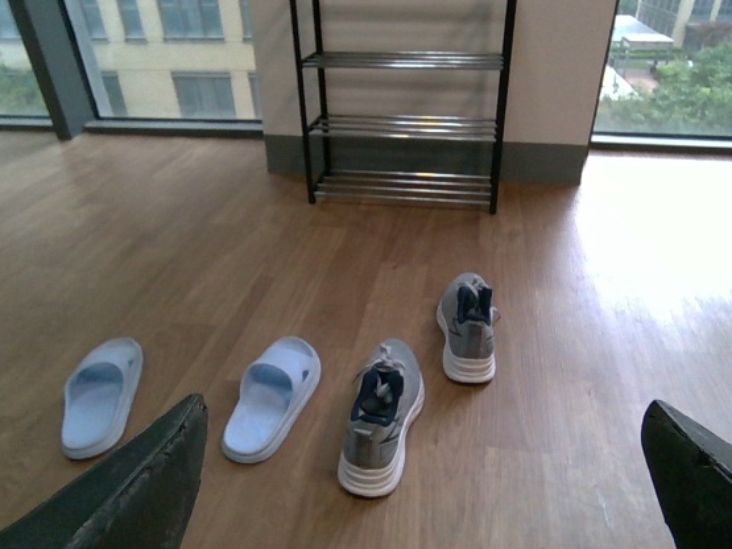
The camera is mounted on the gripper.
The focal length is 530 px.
Operator: How far would I have to move to get from point 512,48 to point 388,425 in a straight line, in inches? Round it. Reply in plain English.
Robot: roughly 45 in
Operator: Checking: how far is point 546,316 from my camera right now, in inches? Round it. Reply in plain English.
Robot: It's about 39 in away.
Operator: How far is point 670,500 from where the picture was taken, in inches? Round it. Reply in plain English.
Robot: 3 in or so.
Operator: Could you work out the distance between point 695,478 and point 623,525, in inches? Round it. Reply in plain English.
Robot: Looks like 26 in.
Operator: For the log: distance between point 670,500 and point 546,316, in inches? Round it. Reply in plain English.
Robot: roughly 38 in
Operator: the depth at point 512,48, in inches? Round it. Reply in plain English.
Robot: Close to 55 in.
